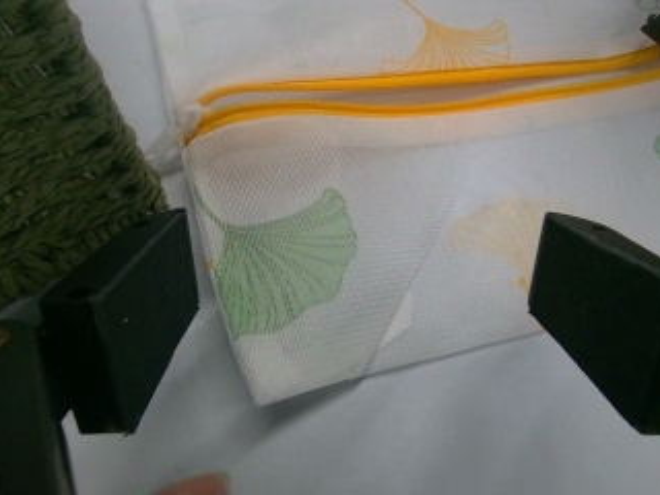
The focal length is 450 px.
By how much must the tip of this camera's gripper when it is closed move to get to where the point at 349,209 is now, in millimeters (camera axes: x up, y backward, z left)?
(7, -32, 0)

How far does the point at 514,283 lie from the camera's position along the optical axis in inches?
5.31

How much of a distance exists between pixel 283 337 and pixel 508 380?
6.3 cm

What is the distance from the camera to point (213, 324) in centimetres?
12.2

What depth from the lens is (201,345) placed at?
11.9 cm

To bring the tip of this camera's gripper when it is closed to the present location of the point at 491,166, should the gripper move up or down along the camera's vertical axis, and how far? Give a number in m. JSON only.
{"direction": "up", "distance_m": 0.024}

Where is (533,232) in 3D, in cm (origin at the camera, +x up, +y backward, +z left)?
(0.5, -14.4, -6.6)

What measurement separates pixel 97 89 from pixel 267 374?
0.076m

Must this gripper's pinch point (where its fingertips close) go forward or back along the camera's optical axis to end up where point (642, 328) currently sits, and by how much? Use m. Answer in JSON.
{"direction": "back", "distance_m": 0.032}

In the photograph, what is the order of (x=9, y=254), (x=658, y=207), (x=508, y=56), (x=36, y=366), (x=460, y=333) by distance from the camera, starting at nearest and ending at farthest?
(x=36, y=366)
(x=9, y=254)
(x=460, y=333)
(x=658, y=207)
(x=508, y=56)

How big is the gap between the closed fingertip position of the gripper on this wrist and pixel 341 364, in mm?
38

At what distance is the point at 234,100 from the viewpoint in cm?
15.6

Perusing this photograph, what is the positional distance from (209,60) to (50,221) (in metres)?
0.090

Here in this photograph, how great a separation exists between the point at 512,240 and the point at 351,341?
62 millimetres

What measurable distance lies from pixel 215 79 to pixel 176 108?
1.8 centimetres

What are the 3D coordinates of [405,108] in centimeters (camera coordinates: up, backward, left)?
(5.0, -16.0, -2.7)

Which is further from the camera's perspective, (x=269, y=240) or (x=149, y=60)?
(x=149, y=60)

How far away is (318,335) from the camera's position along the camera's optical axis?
4.82 inches

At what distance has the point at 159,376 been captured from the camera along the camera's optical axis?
0.278 feet

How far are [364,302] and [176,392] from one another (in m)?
0.055

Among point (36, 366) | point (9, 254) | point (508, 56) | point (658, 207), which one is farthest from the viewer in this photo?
point (508, 56)

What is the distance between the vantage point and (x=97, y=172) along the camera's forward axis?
101 mm

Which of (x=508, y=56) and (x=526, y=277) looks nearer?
(x=526, y=277)

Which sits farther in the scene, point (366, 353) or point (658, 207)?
point (658, 207)

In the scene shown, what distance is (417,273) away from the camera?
0.133 m

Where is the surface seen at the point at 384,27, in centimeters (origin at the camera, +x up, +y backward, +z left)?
(8.8, -17.9, -2.2)

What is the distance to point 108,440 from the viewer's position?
0.355 feet
